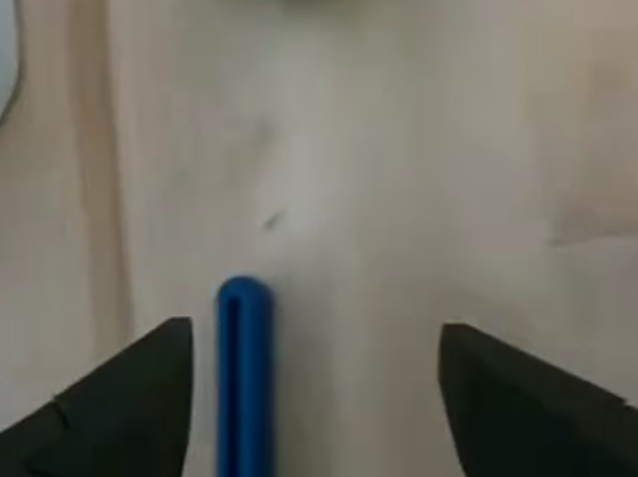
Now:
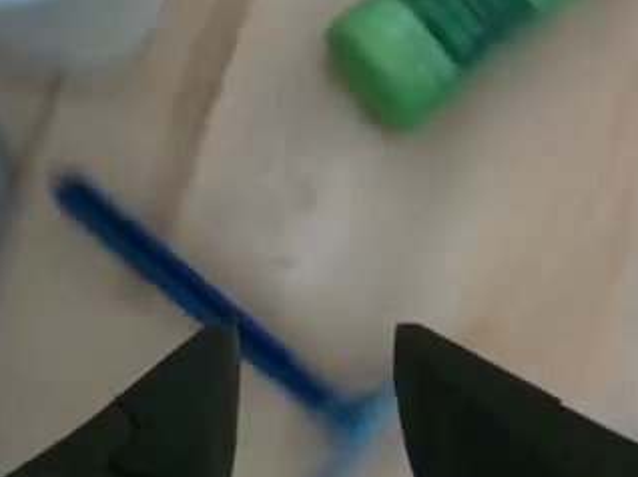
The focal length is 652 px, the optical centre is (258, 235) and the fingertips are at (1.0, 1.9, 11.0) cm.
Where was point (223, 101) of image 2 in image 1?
[121, 80]
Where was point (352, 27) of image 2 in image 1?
out of view
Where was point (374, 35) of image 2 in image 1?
out of view
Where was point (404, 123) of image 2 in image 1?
out of view
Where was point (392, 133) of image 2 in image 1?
out of view
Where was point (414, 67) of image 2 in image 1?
out of view
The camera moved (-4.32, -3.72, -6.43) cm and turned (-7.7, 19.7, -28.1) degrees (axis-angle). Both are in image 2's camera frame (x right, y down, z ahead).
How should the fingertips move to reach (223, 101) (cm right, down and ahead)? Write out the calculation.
Match in image 1: (121, 80)
Lens distortion: small
Without the rotation = (121, 80) rotated by (7.7, -19.7, 28.1) degrees = (-10, -155)
Parallax in y = -155 - 101 = -256 px
Pixels from centre = -155 - 235 = -390 px
Depth = (focal length · move down - pixels from centre · move ahead) / parallax = (652 · (-3.72) - (-390) · (-6.43)) / (-256) = (-2425.44 - 2507.7) / (-256) = -4933.14 / (-256) = 19.3 cm
Right of the camera = (x - centre x) · depth / focal length = (223 - 258) · 19.3 / 652 = -1.0 cm
Down from the camera = (y - centre y) · depth / focal length = (101 - 235) · 19.3 / 652 = -4.0 cm
Offset = (right, down, depth) - fingertips = (-1.0, -4.0, 19.3) - (1.0, 1.9, 11.0) = (-2.0, -5.9, 8.3) cm
Would the fingertips close on that exact spot? no
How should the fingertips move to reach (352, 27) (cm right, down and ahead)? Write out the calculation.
Match in image 1: out of view, so can't triangulate
Estimated depth ≈ 17.4 cm
Right of the camera = (x - centre x) · depth / focal length = (352 - 258) · 17.4 / 652 = 2.5 cm
Down from the camera = (y - centre y) · depth / focal length = (27 - 235) · 17.4 / 652 = -5.6 cm
Offset = (right, down, depth) - fingertips = (2.5, -5.6, 17.4) - (1.0, 1.9, 11.0) = (1.5, -7.5, 6.4) cm
Would the fingertips close on that exact spot? no
